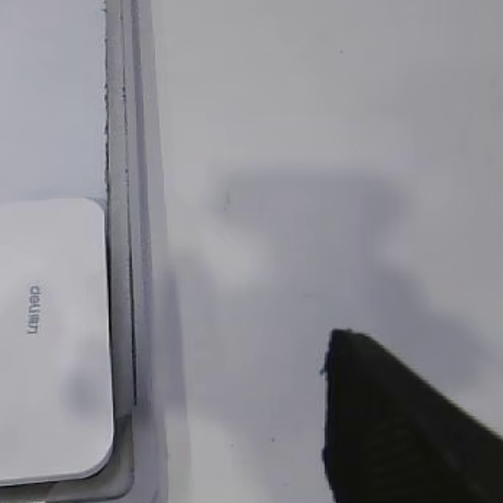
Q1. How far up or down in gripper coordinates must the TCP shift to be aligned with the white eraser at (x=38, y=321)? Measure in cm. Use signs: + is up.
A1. -8.2

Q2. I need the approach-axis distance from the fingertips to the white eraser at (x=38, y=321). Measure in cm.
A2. 15.2

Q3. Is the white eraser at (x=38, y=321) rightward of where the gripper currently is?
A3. nope

